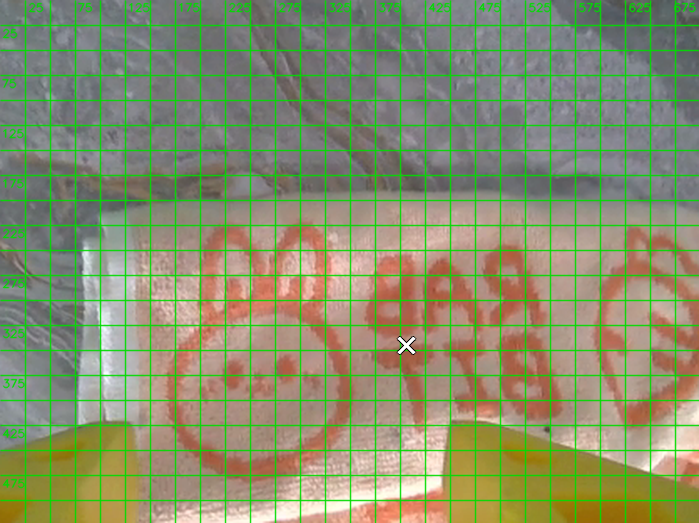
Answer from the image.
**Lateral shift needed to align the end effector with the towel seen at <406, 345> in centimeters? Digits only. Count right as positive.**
3.3

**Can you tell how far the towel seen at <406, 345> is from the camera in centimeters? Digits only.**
18.3

